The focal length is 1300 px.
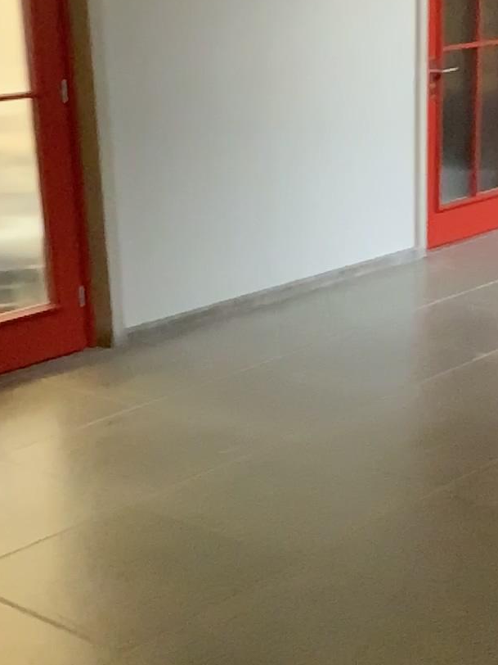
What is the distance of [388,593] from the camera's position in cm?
334

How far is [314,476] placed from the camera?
163 inches

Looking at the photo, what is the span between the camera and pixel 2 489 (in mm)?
4131

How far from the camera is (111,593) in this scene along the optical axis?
3.39 metres

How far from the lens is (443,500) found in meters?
3.91
